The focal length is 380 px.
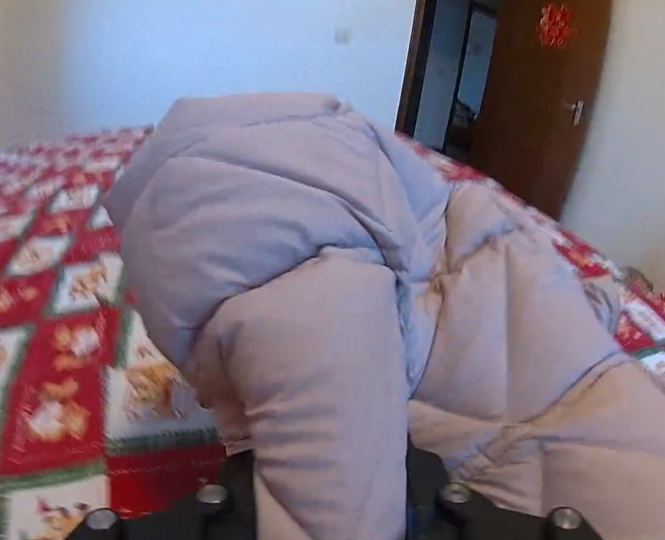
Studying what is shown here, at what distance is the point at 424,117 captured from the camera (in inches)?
144.81

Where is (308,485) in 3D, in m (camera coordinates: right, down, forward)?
(-0.005, 0.046, 0.072)

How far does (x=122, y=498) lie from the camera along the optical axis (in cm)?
14.1

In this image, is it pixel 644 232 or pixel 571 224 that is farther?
pixel 571 224

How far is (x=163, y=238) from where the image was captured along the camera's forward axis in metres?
0.101

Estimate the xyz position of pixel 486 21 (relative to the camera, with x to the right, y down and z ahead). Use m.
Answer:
(1.590, -2.702, 3.139)

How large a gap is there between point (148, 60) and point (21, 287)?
1703 mm

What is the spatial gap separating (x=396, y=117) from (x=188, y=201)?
7.480 feet

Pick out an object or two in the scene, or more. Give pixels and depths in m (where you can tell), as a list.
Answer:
- brown door [540, 85]: 1.850 m
- pale lilac-beige quilted puffer jacket [326, 268]

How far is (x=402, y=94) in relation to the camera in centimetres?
207.9

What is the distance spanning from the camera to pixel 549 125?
6.110 ft

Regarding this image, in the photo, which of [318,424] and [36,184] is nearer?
[318,424]

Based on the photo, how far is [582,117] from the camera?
63.37 inches

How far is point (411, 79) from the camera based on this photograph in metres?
2.043

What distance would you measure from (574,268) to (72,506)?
579 mm

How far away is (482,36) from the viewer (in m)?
3.236

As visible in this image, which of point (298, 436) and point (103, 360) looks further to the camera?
point (103, 360)

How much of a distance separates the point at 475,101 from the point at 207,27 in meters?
2.991
